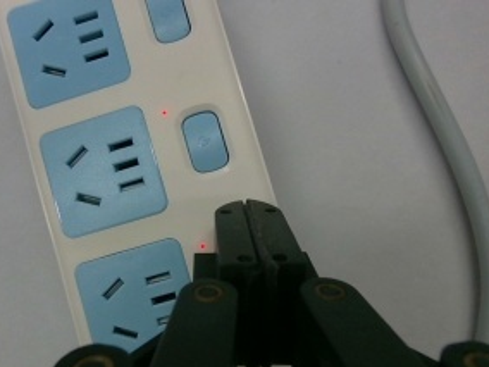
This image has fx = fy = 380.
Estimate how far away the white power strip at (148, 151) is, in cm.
12.0
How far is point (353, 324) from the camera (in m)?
0.06
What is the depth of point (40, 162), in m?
0.12
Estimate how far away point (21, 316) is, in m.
0.15
